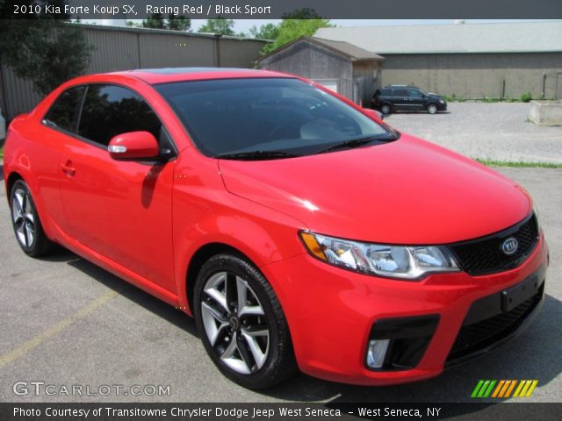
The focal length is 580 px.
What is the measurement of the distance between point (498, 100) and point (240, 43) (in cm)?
2073

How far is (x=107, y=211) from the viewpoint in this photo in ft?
12.8

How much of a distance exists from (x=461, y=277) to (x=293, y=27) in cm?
6966

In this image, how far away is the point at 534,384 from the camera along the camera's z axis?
10.0 ft

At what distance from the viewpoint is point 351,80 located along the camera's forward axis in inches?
1326

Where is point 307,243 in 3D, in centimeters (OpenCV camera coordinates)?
(12, 15, 265)

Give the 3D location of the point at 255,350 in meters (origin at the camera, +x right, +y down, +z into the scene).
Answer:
(-0.13, 0.72, 2.97)

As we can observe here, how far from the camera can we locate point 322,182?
2.96 meters

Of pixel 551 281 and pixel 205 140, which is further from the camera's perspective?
pixel 551 281

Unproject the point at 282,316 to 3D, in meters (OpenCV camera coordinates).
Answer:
(0.01, 0.51, 2.76)

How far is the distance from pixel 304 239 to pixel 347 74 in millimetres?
32294

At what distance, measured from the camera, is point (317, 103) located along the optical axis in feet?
13.8

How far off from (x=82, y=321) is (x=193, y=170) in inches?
59.6

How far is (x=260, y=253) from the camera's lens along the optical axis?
2.78 m

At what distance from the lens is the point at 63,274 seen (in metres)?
4.92

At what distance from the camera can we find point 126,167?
3705 mm

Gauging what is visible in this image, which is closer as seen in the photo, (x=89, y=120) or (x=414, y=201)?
(x=414, y=201)

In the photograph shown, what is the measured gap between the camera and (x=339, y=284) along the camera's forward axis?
2562mm

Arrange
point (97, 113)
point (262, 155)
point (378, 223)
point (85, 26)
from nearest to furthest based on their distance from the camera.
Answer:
1. point (378, 223)
2. point (262, 155)
3. point (97, 113)
4. point (85, 26)

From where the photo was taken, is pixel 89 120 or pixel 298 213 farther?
pixel 89 120

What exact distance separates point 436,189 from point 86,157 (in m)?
2.47

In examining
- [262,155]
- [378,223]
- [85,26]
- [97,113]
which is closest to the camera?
[378,223]

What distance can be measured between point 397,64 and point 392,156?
46322 millimetres
